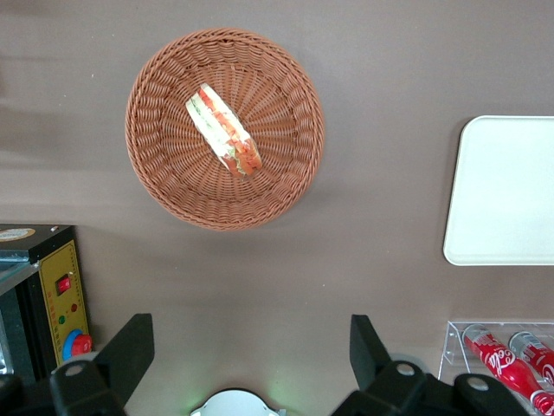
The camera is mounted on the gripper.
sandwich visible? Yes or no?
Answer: yes
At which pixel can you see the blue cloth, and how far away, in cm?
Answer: I'd need a view that shows the blue cloth, and this one doesn't.
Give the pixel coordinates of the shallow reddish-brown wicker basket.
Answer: <143, 146>
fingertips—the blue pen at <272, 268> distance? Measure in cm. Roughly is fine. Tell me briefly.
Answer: This image doesn't seem to have a blue pen in it.
